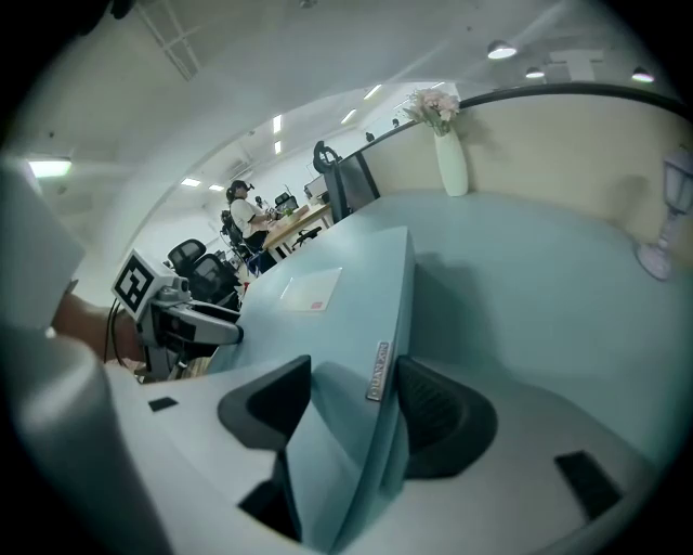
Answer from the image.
> What's the range from the camera to the point at (356,381)? Answer in a sentence.
The picture puts the point at (356,381) at a depth of 0.089m.
> Pick the farther one: the point at (397,324) or the point at (295,370). Answer in a sentence.
Looking at the point at (397,324) and the point at (295,370), the one further back is the point at (397,324).
> Who is nearer to the camera, the point at (412,211) or the point at (304,252)? Answer in a sentence.
From the camera's viewpoint, the closer of the point at (412,211) and the point at (304,252) is the point at (412,211).
> How far does the point at (329,284) lie from the point of view of this shot? Answer in a sentence.
In camera coordinates, the point at (329,284) has a depth of 0.150m.
> Along the viewing direction, how far away is the point at (354,235)? Answer in a sentence.
The depth of the point at (354,235) is 0.503m.
> Distance of the point at (412,211) relative to the point at (356,381)? Answer in a sentence.
Going straight from the point at (356,381) to the point at (412,211) covers 0.476m.
